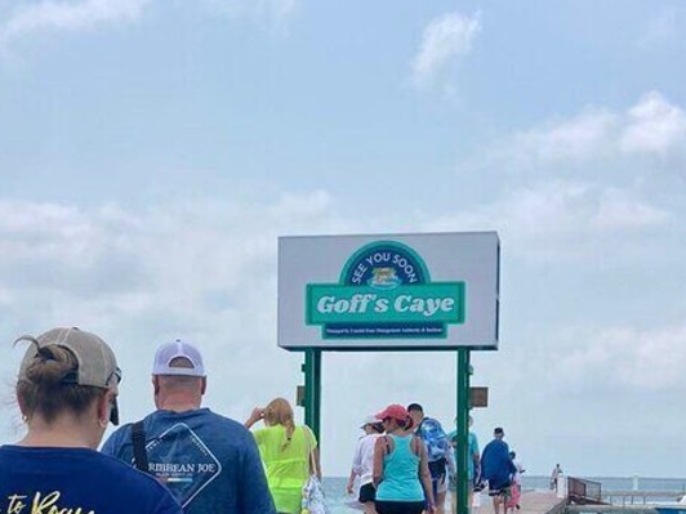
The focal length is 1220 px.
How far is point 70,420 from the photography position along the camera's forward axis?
2.66 m

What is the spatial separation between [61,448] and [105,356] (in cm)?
25

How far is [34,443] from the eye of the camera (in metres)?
2.62

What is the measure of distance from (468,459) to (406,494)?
465 cm

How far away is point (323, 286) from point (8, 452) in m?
11.5

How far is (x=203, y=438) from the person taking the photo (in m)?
4.36

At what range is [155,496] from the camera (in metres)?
2.55

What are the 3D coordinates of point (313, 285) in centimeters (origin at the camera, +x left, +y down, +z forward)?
(34, 33, 1414)

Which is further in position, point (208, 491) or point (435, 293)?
point (435, 293)

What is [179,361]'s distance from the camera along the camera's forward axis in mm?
4527

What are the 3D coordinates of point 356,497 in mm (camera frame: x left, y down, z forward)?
(-138, 2458, 12415)

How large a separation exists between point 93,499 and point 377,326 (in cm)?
1146

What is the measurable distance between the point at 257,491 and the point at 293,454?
174 inches

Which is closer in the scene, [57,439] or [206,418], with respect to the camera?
[57,439]

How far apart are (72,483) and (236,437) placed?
187 centimetres

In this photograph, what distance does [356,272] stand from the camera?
14.0 m

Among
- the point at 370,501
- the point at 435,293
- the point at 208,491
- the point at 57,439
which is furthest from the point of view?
the point at 435,293

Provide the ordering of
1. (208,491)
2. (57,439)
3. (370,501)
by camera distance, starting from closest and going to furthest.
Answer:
(57,439), (208,491), (370,501)

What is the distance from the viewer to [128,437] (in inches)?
174

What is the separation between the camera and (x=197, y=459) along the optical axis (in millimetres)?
4334

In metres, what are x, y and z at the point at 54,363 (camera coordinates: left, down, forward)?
(0.63, 0.24, 2.67)

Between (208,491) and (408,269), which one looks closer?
(208,491)

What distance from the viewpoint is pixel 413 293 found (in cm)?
1384
